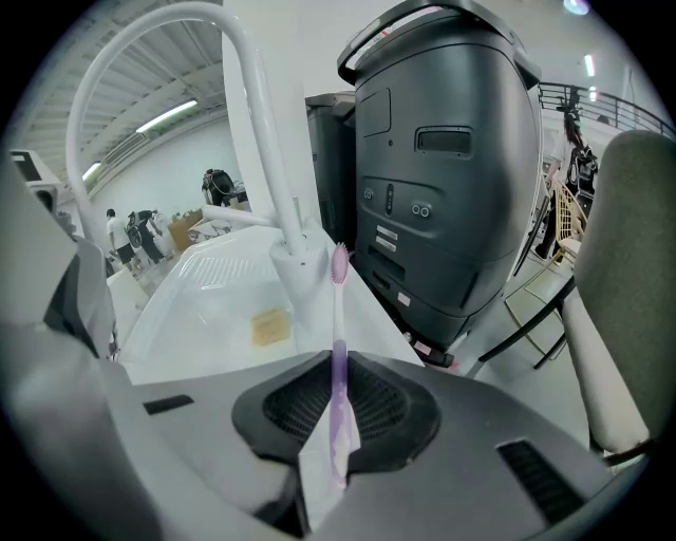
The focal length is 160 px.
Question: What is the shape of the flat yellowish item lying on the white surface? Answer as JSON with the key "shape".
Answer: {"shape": "rectangular"}

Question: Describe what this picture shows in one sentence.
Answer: A gripper holds a pink and purple toothbrush beside a white basin-like surface with a curved white pipe, with a big black machine and a chair nearby in a bright workshop-like room.

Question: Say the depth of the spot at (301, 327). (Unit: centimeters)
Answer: 19.7cm

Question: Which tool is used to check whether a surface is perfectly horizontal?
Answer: A spirit level

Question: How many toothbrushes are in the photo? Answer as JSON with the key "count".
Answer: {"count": 1}

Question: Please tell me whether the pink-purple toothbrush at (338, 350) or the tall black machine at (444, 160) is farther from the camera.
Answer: the tall black machine

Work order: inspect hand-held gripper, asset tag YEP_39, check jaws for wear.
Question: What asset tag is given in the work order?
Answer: The asset tag is YEP_39.

